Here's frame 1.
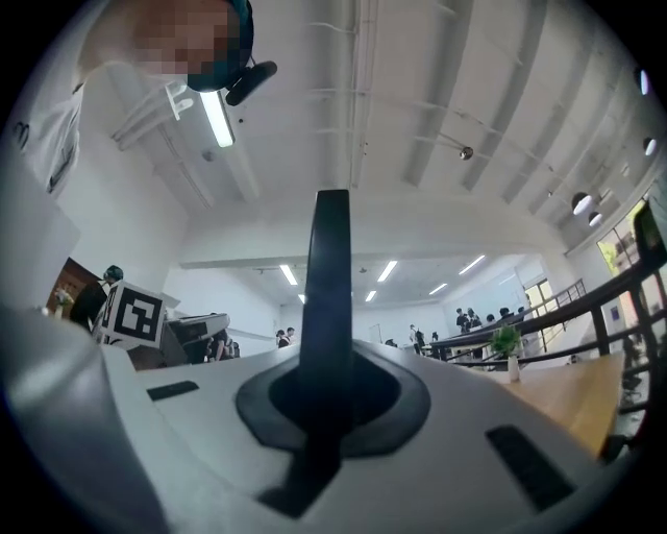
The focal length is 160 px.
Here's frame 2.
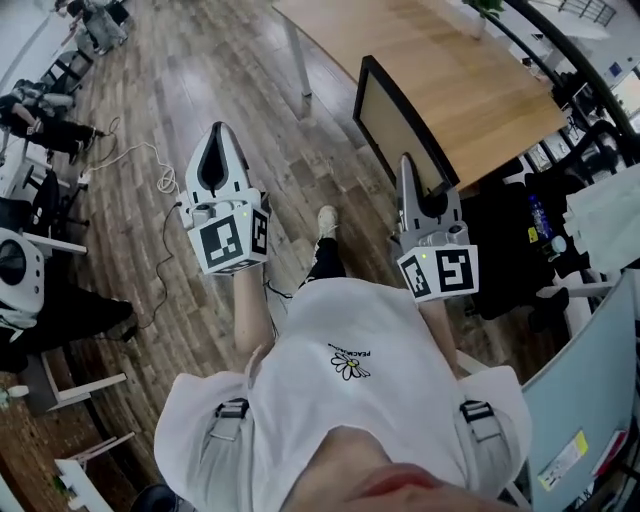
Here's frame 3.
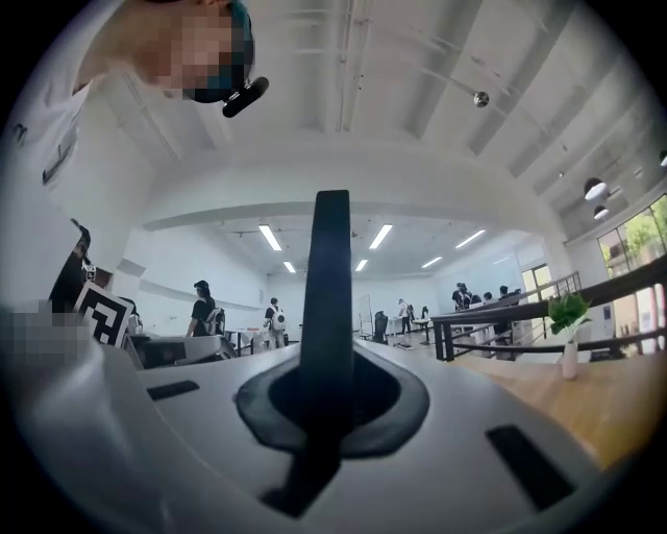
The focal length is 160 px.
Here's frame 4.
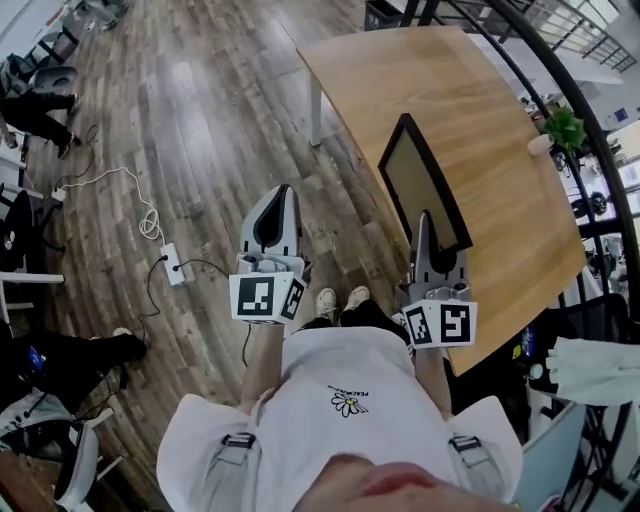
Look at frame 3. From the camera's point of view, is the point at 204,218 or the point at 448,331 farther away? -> the point at 204,218
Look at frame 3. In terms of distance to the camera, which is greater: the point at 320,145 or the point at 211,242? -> the point at 211,242
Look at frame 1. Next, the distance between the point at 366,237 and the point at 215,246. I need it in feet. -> about 7.0 ft
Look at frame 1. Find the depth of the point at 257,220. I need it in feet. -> about 7.1 ft
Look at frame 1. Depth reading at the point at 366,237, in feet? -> about 6.7 ft
